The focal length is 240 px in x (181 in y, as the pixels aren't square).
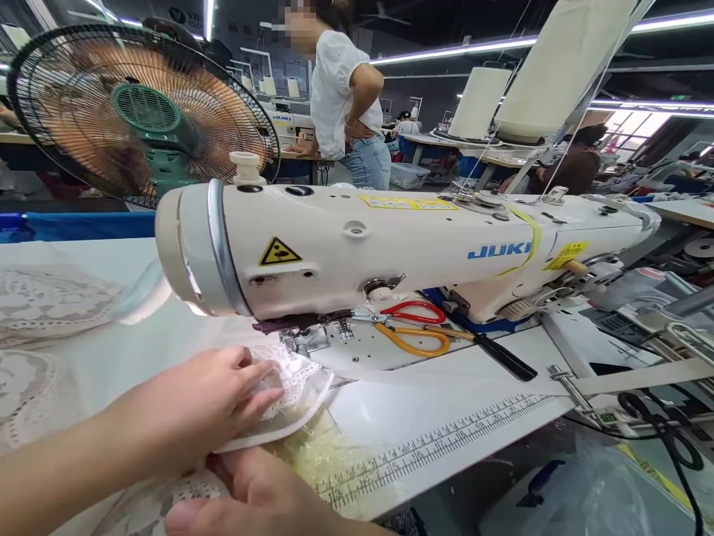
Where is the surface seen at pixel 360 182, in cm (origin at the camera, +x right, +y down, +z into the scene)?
(1.9, -54.3, 114.2)

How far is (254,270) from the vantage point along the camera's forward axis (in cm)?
12.8

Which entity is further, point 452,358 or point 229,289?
point 452,358

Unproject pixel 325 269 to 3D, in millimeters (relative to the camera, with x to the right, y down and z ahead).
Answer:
(-18, 1, 142)

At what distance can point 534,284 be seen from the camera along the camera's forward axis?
26.5 centimetres

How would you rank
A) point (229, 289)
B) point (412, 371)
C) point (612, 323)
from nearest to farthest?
point (229, 289), point (412, 371), point (612, 323)

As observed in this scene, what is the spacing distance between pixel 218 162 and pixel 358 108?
1.905 feet

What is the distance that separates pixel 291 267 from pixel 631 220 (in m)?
0.38

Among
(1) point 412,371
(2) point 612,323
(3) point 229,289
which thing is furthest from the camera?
(2) point 612,323

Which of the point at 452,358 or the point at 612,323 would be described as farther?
the point at 612,323

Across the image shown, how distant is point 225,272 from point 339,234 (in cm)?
6.5

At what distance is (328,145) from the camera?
1070mm

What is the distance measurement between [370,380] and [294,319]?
0.515ft

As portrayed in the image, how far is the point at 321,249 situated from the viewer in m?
0.14

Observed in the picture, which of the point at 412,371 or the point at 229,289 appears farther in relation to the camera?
the point at 412,371

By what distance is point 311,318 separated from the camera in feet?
0.67

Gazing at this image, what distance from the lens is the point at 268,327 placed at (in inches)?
7.37

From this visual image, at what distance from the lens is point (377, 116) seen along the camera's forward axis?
990mm

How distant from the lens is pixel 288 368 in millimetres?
268

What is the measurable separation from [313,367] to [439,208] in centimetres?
24.9

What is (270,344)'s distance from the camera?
29.6 centimetres

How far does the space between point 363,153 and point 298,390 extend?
1.17 metres

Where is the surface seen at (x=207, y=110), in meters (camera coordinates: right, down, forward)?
(-0.360, -0.506, 0.603)
